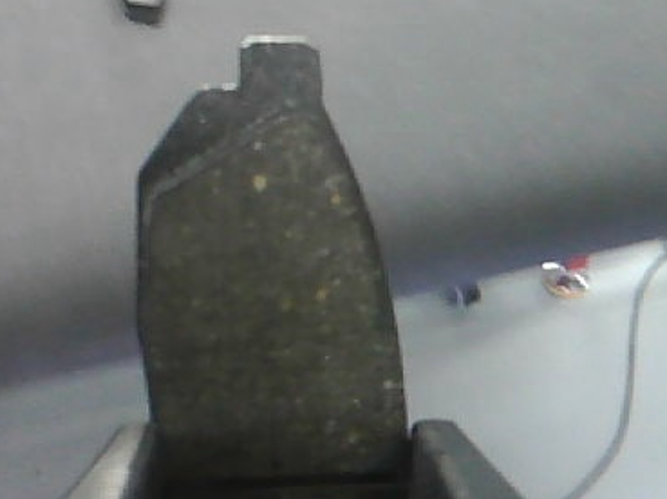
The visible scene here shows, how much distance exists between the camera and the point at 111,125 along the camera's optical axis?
536 mm

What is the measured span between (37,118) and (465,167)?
0.26 m

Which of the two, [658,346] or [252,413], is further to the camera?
[658,346]

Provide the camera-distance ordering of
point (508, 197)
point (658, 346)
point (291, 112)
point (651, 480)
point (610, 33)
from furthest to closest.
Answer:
point (658, 346) → point (651, 480) → point (610, 33) → point (508, 197) → point (291, 112)

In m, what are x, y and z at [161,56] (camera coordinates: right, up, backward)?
(-0.117, 0.131, -0.600)

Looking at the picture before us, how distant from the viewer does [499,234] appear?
528 mm

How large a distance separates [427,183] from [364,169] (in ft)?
0.12

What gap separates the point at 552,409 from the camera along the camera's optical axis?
151.9 cm

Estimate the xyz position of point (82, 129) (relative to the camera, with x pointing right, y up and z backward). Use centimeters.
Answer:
(-15.2, 7.3, -53.1)

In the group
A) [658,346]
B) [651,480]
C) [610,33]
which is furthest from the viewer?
[658,346]

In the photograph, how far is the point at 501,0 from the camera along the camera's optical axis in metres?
0.69

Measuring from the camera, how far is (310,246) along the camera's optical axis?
0.389 ft

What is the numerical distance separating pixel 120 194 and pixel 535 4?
36.9 cm

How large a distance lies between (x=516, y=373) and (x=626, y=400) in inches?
7.31

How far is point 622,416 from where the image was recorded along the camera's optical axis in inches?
59.79

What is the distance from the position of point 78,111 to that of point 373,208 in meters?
0.19

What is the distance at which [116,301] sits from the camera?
0.46m

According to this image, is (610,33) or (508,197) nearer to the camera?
(508,197)

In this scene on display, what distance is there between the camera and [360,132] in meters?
0.54

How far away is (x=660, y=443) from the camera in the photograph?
147.8cm

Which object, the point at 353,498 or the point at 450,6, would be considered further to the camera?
the point at 450,6

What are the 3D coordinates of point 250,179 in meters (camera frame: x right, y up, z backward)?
(-0.011, 0.009, -0.118)

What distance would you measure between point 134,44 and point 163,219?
1.726 ft
